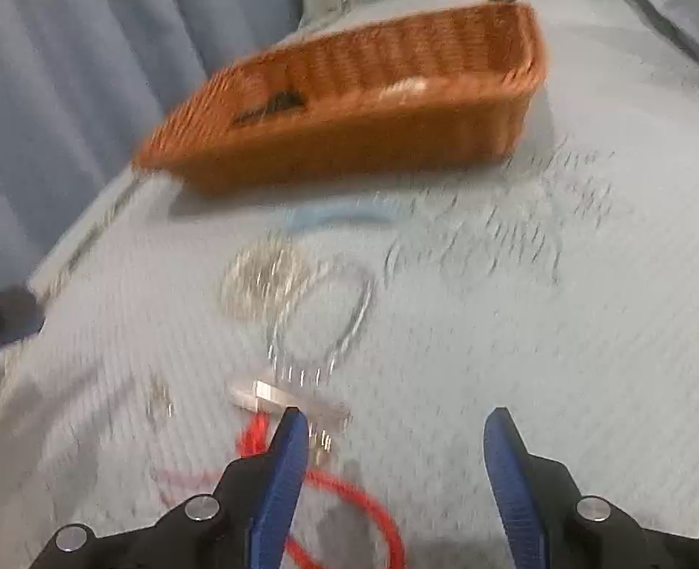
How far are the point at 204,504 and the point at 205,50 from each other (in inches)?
37.67

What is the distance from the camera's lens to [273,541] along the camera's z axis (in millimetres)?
77

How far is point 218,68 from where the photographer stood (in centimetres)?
86.3

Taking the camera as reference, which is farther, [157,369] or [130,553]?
[157,369]

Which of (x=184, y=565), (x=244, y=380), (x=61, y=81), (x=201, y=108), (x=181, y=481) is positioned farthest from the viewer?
(x=61, y=81)

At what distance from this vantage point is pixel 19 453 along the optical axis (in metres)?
0.23

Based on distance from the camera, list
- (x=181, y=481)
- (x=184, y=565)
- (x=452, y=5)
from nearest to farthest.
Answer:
(x=184, y=565), (x=181, y=481), (x=452, y=5)

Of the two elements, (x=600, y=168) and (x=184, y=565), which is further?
(x=600, y=168)

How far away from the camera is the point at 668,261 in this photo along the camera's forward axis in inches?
6.80

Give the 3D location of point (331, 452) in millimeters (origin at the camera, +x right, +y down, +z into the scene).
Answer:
(-7, 62, 162)

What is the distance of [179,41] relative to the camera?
0.74 meters

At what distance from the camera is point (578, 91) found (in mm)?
310

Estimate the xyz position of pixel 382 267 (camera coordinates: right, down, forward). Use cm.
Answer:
(1.6, -0.8, 22.4)

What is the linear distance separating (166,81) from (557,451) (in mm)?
877

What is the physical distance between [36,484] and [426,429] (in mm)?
231

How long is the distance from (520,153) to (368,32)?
19.4 centimetres

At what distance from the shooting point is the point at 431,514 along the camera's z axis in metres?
0.13

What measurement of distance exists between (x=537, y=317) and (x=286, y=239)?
0.15 m

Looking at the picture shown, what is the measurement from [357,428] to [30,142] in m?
0.63

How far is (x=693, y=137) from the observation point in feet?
0.78

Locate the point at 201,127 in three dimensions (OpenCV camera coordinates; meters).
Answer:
(-0.131, -0.137, 0.368)

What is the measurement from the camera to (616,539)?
5.8 centimetres

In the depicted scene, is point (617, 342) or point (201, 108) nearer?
point (617, 342)
